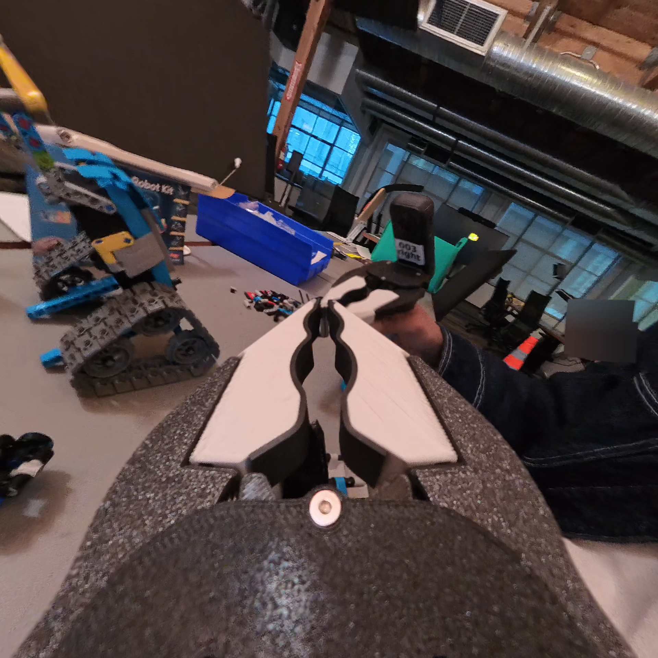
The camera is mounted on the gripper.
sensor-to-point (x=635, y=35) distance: 105.0 in
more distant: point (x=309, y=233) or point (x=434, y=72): Point (x=434, y=72)
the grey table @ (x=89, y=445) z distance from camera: 7.2 in
